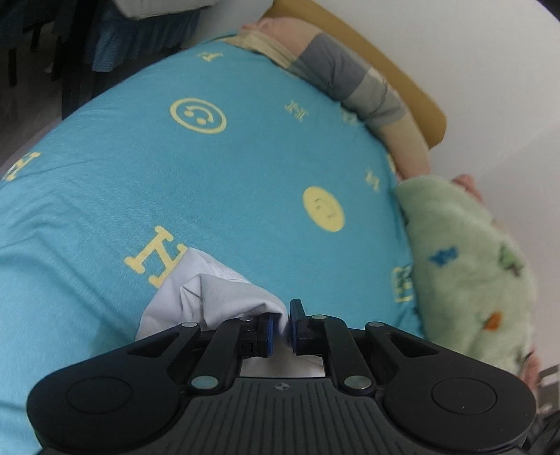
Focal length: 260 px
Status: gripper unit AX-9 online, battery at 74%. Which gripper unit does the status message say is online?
Unit AX-9.
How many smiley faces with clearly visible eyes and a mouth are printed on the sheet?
One.
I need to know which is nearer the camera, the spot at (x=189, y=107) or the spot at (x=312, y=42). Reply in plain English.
From the camera's viewpoint, the closer of the spot at (x=189, y=107) and the spot at (x=312, y=42) is the spot at (x=189, y=107).
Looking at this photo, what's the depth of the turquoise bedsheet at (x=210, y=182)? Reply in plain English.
The distance between the lens and the turquoise bedsheet at (x=210, y=182) is 24.8 cm.
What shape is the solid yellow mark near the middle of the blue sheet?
It is a round circle.
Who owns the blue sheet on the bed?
The photo can't show who owns the sheet.
